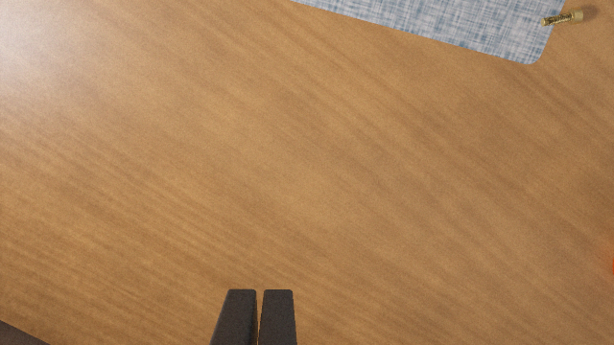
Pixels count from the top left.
How far away from the viewer does the bolt at pixel column 568, row 17 sit?
Options: 13 inches | 7 inches | 23 inches
13 inches
Along the viewing direction, how far away is the surface at column 314, row 197?
Options: 5 inches | 9 inches | 16 inches
16 inches
Estimate how far from the lens the surface at column 114, row 95 is.
Options: 14 inches | 7 inches
14 inches
